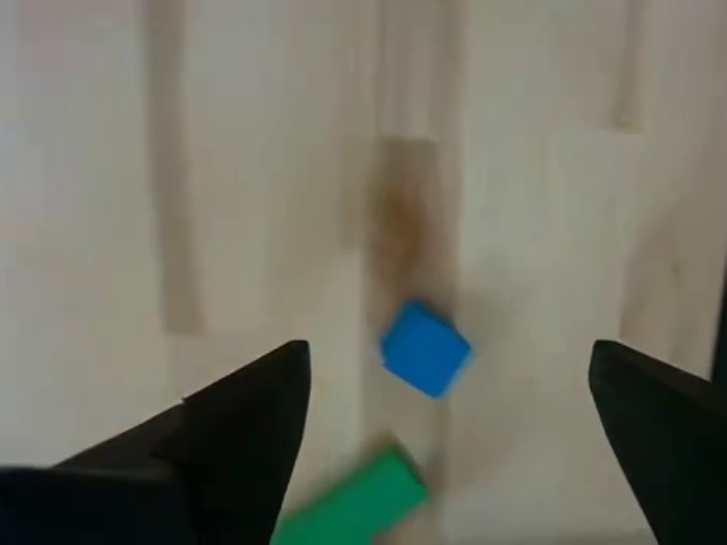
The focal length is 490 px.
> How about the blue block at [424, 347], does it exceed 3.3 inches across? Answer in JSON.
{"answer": false}
